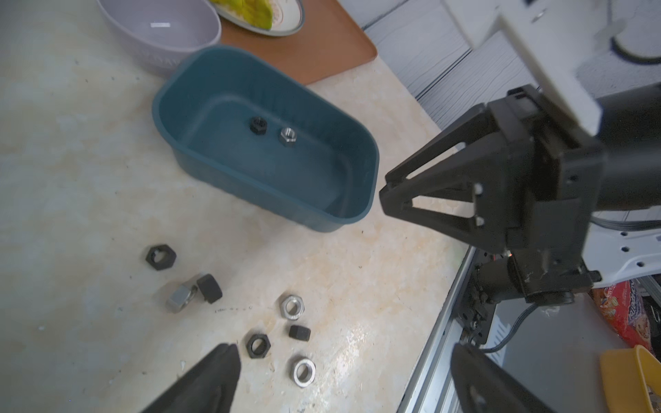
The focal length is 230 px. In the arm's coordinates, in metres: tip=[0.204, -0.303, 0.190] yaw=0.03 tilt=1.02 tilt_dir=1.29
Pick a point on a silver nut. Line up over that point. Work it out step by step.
Silver nut: at (292, 311)
Going straight down, the gripper lands at: (262, 347)
Offset right in the image ≈ 0.030 m
Offset up in the image ≈ 0.032 m
Image right, in the arm's axes = (cos(yaw), sin(yaw)) = (cos(0.03), sin(0.03)) = (1.000, 0.030)
Image up, in the arm's axes = (-sin(yaw), cos(yaw)) = (-0.030, 1.000)
Move = offset right × image right + offset up × image up = 0.030 × (1.000, 0.030) + 0.032 × (-0.030, 1.000) = (0.029, 0.033) m
Goal = tip + move = (0.204, -0.303) + (0.029, 0.033) = (0.233, -0.270) m
Distance to move = √(0.029² + 0.033²) = 0.044 m
Lined up before the move (within 0.02 m)? 0.044 ≥ 0.02, so no
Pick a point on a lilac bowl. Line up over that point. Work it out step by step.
Lilac bowl: at (161, 30)
Going straight down, the gripper lands at: (262, 347)
Offset right in the image ≈ -0.177 m
Offset up in the image ≈ 0.337 m
Image right, in the arm's axes = (cos(yaw), sin(yaw)) = (cos(0.03), sin(0.03)) = (1.000, 0.030)
Image up, in the arm's axes = (-sin(yaw), cos(yaw)) = (-0.030, 1.000)
Move = offset right × image right + offset up × image up = -0.177 × (1.000, 0.030) + 0.337 × (-0.030, 1.000) = (-0.187, 0.332) m
Goal = tip + move = (0.204, -0.303) + (-0.187, 0.332) = (0.017, 0.029) m
Distance to move = √((-0.187)² + 0.332²) = 0.381 m
Lined up before the move (within 0.02 m)? 0.381 ≥ 0.02, so no
